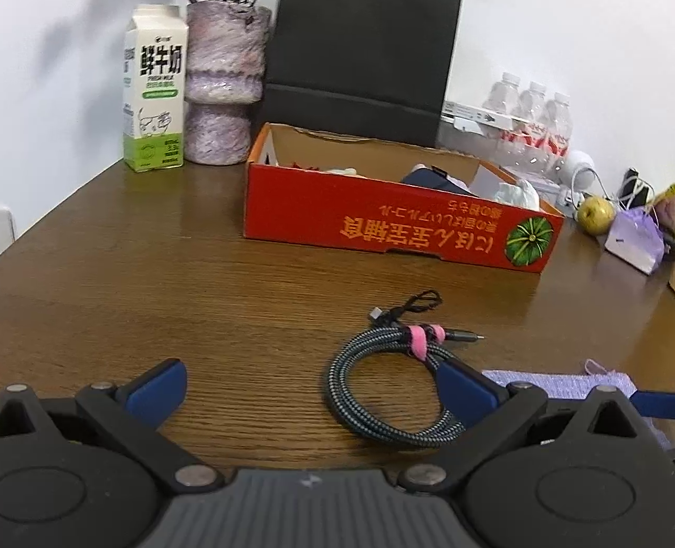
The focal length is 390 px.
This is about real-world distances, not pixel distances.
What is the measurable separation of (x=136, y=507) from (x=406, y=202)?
0.321 meters

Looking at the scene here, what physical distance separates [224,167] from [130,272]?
11.64 inches

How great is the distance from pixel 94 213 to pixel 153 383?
316mm

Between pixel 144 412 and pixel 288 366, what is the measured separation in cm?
12.3

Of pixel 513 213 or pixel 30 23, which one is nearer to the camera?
pixel 513 213

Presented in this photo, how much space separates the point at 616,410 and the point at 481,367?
0.175 m

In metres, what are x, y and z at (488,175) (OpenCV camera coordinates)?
(0.221, -0.141, 0.528)

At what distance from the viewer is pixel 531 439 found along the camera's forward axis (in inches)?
3.33

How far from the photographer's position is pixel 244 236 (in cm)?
34.5

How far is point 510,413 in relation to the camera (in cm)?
8.3

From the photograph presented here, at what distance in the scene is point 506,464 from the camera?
0.198 feet

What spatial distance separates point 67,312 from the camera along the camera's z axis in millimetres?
215

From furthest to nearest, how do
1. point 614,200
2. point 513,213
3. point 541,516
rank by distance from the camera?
1. point 614,200
2. point 513,213
3. point 541,516

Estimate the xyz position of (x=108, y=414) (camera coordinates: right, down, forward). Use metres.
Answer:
(-0.052, 0.033, 0.075)

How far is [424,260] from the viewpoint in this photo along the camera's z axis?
36.9 cm

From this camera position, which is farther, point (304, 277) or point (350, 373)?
point (304, 277)

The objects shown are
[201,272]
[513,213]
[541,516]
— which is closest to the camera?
[541,516]

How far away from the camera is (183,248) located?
0.313m

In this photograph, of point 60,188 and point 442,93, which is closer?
point 442,93

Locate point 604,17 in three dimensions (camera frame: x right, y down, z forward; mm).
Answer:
(561, -515, 528)

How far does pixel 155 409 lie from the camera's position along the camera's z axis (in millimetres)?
109

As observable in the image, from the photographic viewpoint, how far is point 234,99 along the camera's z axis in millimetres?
477

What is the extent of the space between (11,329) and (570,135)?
2.745 ft
